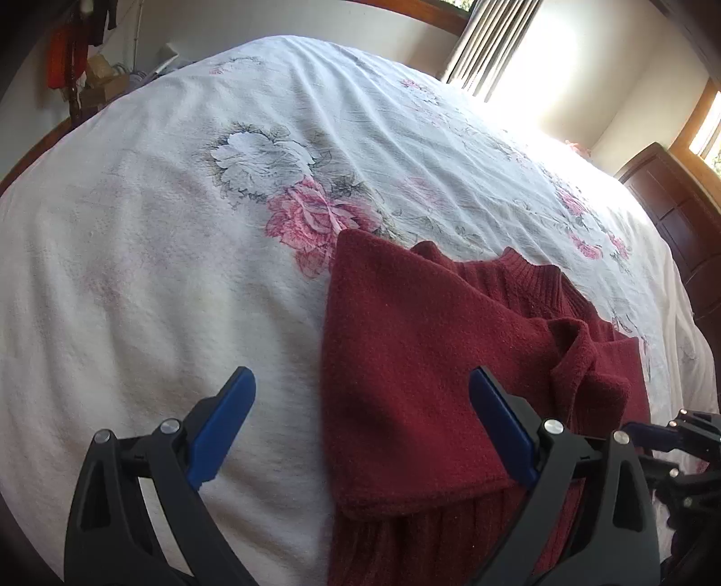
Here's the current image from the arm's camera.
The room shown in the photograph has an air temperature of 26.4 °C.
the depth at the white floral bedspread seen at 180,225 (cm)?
17.8 cm.
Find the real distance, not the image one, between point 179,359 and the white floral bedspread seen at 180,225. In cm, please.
11.2 cm.
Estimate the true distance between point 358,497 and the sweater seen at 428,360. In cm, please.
8.9 cm.
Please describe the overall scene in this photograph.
A partly folded knitted garment in dark red lies on a bed covered with a pale, flower-patterned cloth. Black gripper jaws with blue pads reach in from the bottom of the view. Sunlight enters the room, where a striped curtain, windows and a dark wooden headboard are visible in the background.
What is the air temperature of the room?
26.4 °C
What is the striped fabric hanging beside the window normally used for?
Covering the window and blocking light
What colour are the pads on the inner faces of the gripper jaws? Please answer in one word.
Blue
